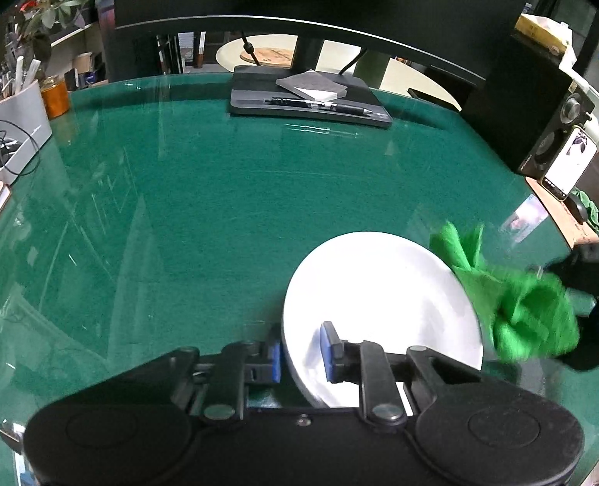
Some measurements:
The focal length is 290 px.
The camera sees the spot at (255, 236) at a depth of 218mm.
The distance from the camera to the spot at (310, 340) is 142mm.
The spot at (100, 260) is more remote from the camera than the spot at (120, 380) by 115mm.
The spot at (439, 173) is at a depth of 332mm.
The distance between the lens and the spot at (424, 237) is 252mm.
From the viewpoint of this photo, the spot at (543, 216) is 351mm away.
Going straight from the spot at (120, 380) to the spot at (100, 260) covers 154mm.
